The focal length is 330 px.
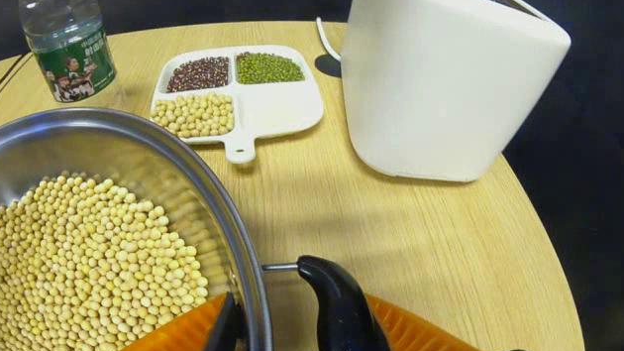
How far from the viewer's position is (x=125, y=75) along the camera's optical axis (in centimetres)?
30.7

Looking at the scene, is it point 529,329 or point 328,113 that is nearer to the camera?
point 529,329

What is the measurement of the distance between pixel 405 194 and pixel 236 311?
0.15 m

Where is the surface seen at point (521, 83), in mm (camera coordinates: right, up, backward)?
(127, 60, -152)

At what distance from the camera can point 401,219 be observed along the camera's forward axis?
0.694 feet

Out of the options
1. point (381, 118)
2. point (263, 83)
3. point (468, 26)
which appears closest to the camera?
point (468, 26)

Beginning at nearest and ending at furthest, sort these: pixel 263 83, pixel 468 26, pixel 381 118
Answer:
pixel 468 26 < pixel 381 118 < pixel 263 83

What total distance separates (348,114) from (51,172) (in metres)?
0.24

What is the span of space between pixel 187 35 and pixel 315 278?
0.41 meters

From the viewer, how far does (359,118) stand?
0.22 m

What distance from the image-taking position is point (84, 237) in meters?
0.16

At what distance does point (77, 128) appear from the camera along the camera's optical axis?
0.16 meters

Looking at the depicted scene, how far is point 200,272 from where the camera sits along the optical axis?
167 millimetres

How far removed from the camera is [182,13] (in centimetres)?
42.1

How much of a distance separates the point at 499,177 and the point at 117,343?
31.6 cm

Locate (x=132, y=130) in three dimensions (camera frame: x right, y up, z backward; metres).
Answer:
(-0.102, 0.029, -0.157)

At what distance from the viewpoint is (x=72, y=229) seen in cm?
16.4

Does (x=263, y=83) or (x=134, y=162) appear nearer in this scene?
(x=134, y=162)

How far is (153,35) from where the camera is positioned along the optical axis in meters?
0.39

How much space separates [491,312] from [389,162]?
14.1 cm

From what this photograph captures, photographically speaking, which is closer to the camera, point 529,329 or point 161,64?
point 529,329

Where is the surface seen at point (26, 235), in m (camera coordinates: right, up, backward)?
(-0.202, -0.052, -0.151)

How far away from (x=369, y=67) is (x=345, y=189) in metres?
0.10
